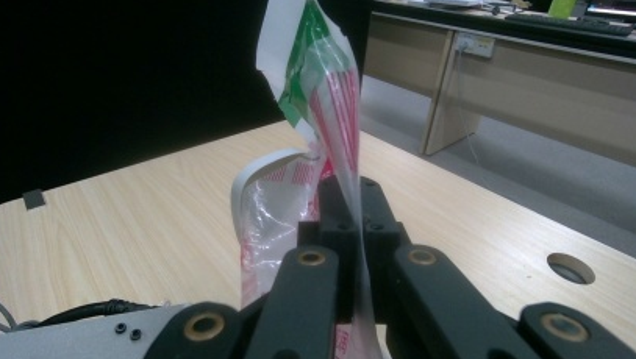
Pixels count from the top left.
Seen from the camera, the point at x=633, y=145 lies at a depth of 141.6 centimetres.
The point at x=125, y=334 has a depth from the camera of 14.7 centimetres.
Seen from the camera, the point at x=133, y=69 lies at a depth of 82.5 centimetres.
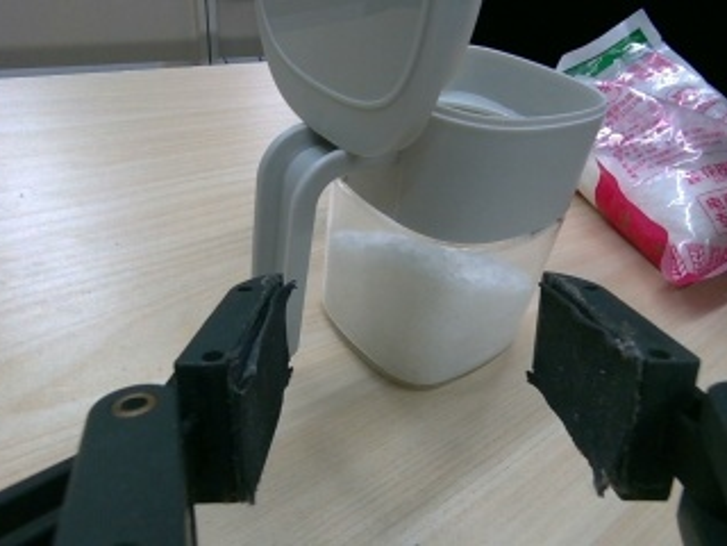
Seen from the camera, the point at x=512, y=210 lies at a depth of 14.0 centimetres.
The point at x=39, y=121 has a depth from the camera of 34.0 centimetres.
Seen from the camera, the point at x=348, y=299 lies at a depth of 18.6 centimetres.
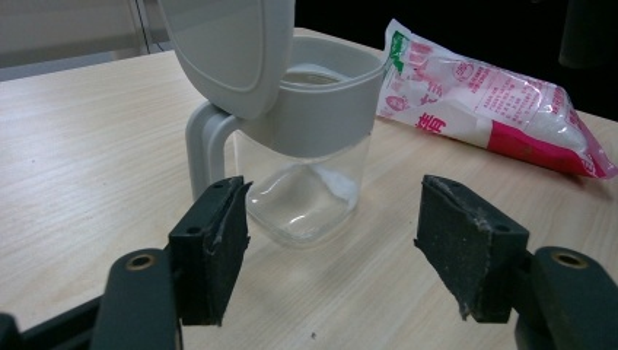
Seen from the camera, the point at x=455, y=228 lies at a depth of 8.3 centimetres.
The point at x=117, y=308 has a depth from the camera of 5.1 centimetres.
Seen from the camera, the point at x=257, y=223 lies at a depth of 21.2 centimetres.
